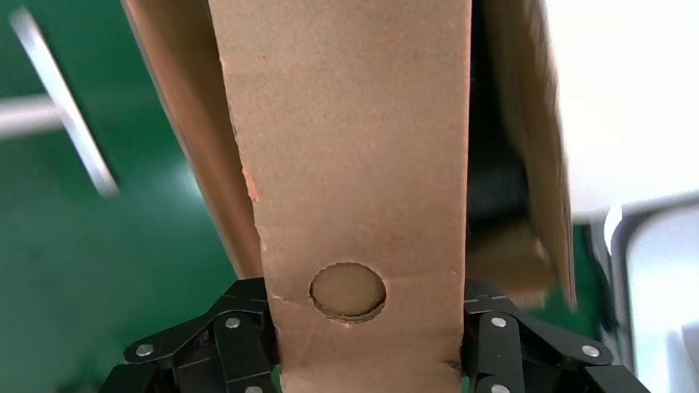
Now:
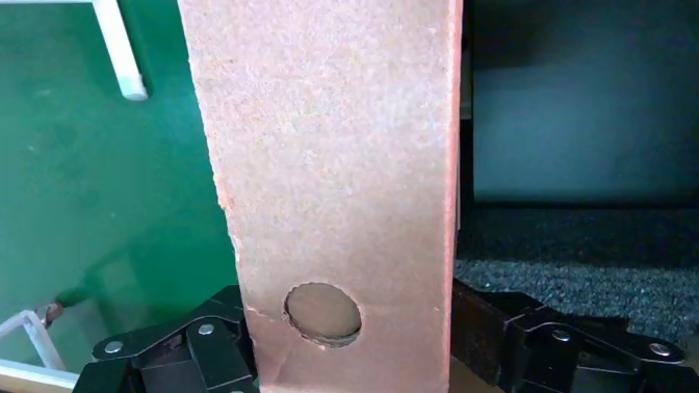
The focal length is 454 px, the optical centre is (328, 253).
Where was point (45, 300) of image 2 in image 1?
[44, 390]
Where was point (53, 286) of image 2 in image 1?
[52, 380]
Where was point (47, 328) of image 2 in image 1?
out of view
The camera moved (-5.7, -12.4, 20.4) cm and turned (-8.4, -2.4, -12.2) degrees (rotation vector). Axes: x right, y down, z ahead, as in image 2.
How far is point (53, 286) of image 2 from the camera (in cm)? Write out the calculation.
In image 1: (52, 380)
Lens distortion: small
Corrected for the turn = (52, 380) rotated by (8.4, 2.4, 12.2) degrees = (70, 253)
Disparity in y = 253 - 286 = -33 px
Pixels from centre = 253 - 253 = 0 px
Depth = (focal length × move down - pixels from centre × move ahead) / disparity = (454 × (-12.4) - 0 × 20.4) / (-33) = (-5629.6 - 0) / (-33) = -5629.6 / (-33) = 170.6 cm
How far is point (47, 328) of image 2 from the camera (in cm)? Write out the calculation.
In image 1: out of view, so can't triangulate
Depth ≈ 177.3 cm
